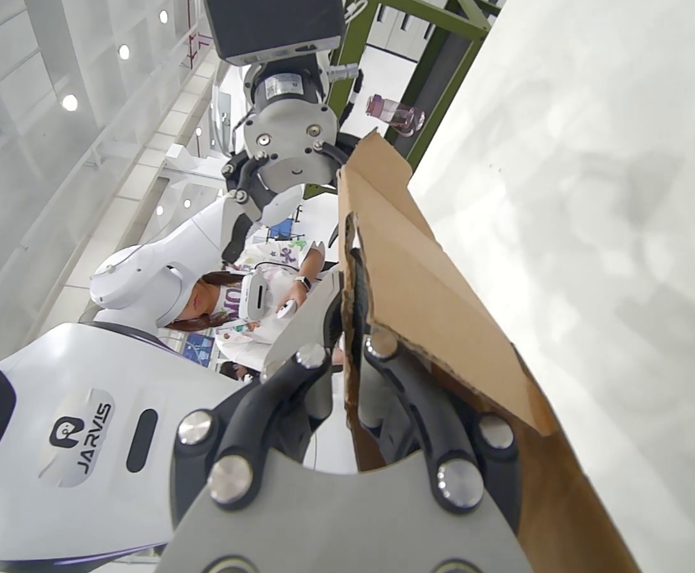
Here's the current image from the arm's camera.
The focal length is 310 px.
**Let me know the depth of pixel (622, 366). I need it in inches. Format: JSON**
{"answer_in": 8.8}

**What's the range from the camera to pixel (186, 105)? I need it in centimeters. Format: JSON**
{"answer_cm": 562.1}

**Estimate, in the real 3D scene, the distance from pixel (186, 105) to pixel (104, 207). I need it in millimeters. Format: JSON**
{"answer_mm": 2526}

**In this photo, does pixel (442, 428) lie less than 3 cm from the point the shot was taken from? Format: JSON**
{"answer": false}

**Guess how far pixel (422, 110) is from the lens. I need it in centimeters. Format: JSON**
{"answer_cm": 102.3}

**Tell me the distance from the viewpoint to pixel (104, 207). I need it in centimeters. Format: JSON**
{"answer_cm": 473.1}

